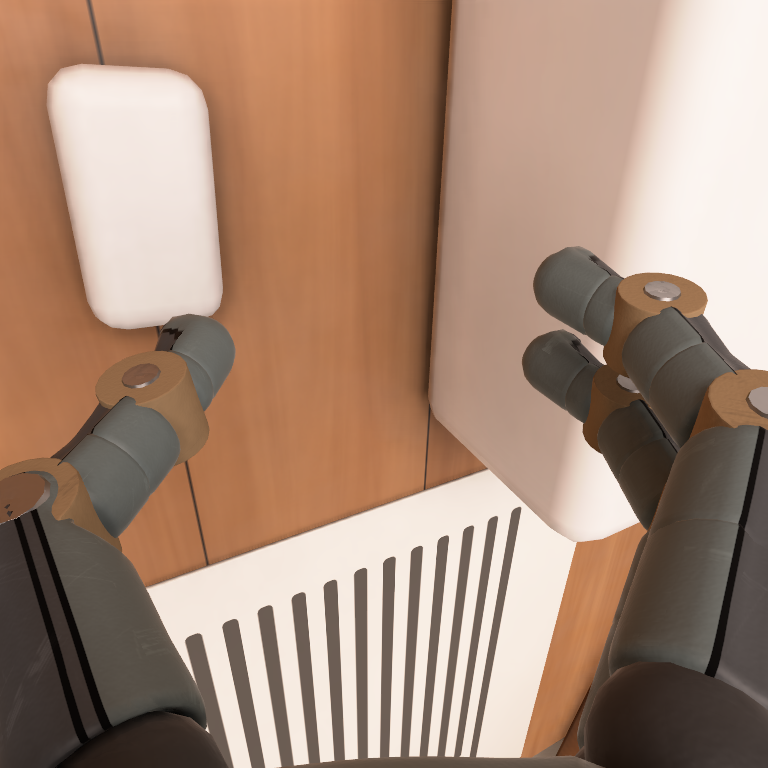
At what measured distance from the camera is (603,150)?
0.175 meters

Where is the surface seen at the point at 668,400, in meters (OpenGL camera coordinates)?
(0.040, -0.002, -0.080)

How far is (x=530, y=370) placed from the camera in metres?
0.118

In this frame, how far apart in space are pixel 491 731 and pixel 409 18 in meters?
0.644

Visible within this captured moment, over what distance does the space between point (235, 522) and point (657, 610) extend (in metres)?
0.285

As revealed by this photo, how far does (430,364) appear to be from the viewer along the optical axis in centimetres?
30.9

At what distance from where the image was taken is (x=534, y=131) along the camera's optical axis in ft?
0.652

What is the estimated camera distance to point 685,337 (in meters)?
0.082

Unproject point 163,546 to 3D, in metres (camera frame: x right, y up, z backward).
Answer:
(-0.115, -0.085, -0.295)

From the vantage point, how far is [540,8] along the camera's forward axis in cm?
18.4

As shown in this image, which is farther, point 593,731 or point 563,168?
point 563,168

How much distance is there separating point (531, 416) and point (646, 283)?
147 mm

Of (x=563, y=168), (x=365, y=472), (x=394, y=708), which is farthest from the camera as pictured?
(x=394, y=708)

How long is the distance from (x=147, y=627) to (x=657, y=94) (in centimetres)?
17.5

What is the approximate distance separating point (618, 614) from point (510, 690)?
58.0 cm

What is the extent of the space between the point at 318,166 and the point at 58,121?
0.098 m

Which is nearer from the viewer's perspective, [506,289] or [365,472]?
[506,289]

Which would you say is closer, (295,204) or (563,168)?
(563,168)

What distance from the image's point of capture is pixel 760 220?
0.603ft

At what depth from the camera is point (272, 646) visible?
36.9 cm

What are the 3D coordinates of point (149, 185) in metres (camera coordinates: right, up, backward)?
(-0.079, 0.067, -0.192)

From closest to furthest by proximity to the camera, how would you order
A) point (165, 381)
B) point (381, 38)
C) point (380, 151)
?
point (165, 381) < point (381, 38) < point (380, 151)

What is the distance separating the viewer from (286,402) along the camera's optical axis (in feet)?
0.949
